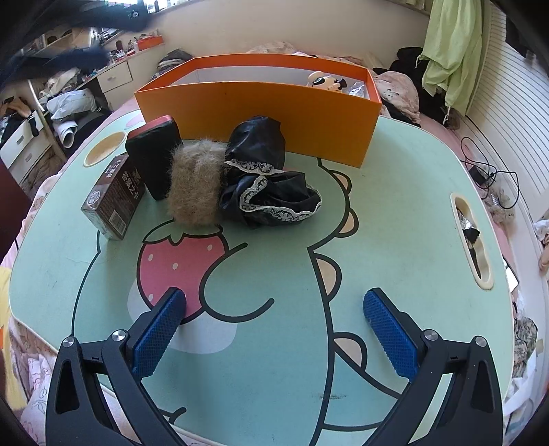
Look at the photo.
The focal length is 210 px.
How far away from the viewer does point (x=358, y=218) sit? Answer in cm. around 14.4 centimetres
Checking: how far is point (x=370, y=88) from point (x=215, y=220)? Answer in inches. around 7.5 inches
